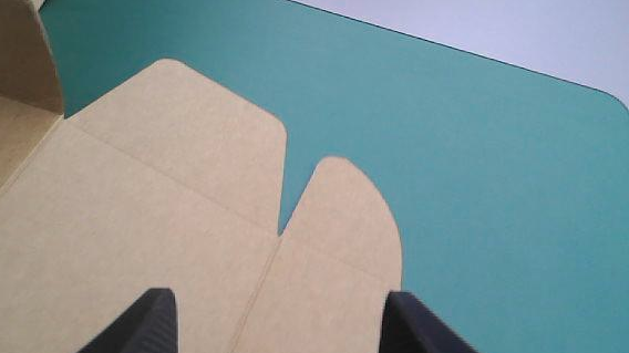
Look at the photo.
Need the left-right offset of the teal-green cover at pixel (x=497, y=163) wrt the fingertips. Right 20.5cm.
Along the direction of approach, how far does the teal-green cover at pixel (x=497, y=163) lie ahead of the tips? 38.0cm.
